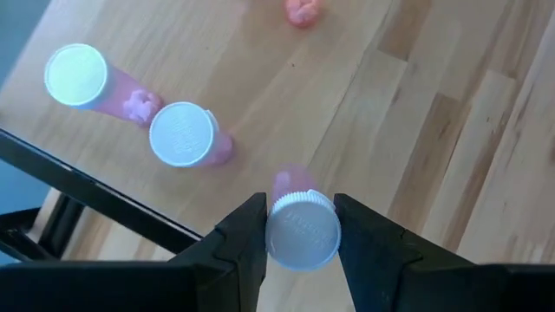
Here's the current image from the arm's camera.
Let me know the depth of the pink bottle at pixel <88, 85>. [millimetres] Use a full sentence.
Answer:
The depth of the pink bottle at pixel <88, 85> is 113 millimetres.
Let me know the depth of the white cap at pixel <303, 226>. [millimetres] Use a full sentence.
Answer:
The depth of the white cap at pixel <303, 226> is 88 millimetres.
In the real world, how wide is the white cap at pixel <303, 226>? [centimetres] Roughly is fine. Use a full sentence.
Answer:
Edge to edge, the white cap at pixel <303, 226> spans 2 centimetres.
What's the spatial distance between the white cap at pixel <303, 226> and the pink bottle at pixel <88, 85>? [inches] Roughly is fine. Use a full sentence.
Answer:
The estimated distance from the pink bottle at pixel <88, 85> to the white cap at pixel <303, 226> is 4 inches.
